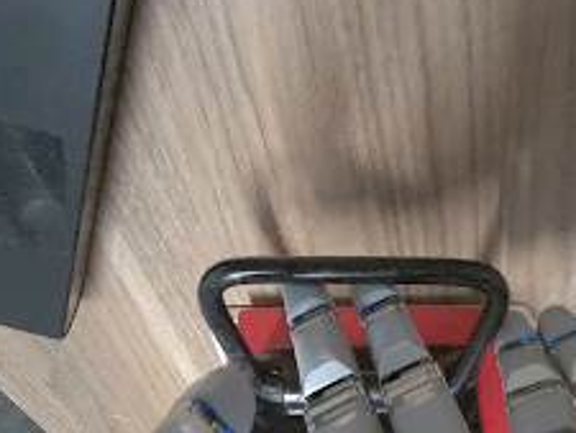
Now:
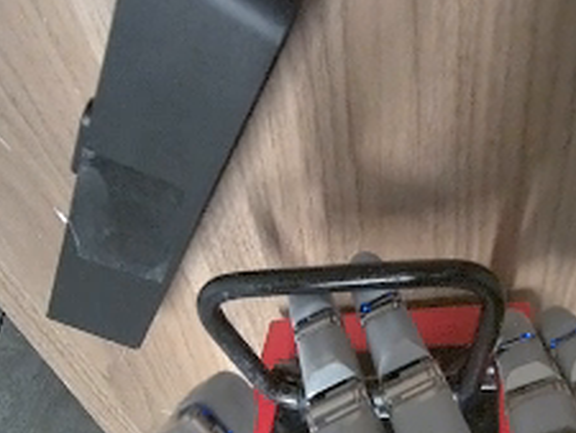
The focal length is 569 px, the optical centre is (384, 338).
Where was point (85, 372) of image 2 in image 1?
[28, 382]
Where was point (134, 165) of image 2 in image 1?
out of view
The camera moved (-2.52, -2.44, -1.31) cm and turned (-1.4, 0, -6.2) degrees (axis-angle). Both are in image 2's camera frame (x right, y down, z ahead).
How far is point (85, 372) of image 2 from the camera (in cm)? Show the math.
Match in image 1: (28, 382)
Lens distortion: small
Corrected for the turn = (28, 382) rotated by (1.4, 0, 6.2) degrees = (26, 329)
Shift in x = 26 - 85 = -59 px
Pixels from centre = 26 - 384 = -358 px
Depth = (focal length * move right - pixels from centre * move ahead) / shift = (569 * (-2.52) - (-358) * (-1.31)) / (-59) = (-1433.88 - 468.98) / (-59) = -1902.86 / (-59) = 32.3 cm
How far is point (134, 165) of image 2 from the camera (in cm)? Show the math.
Match in image 1: out of view, so can't triangulate
Depth by eye: about 17.1 cm
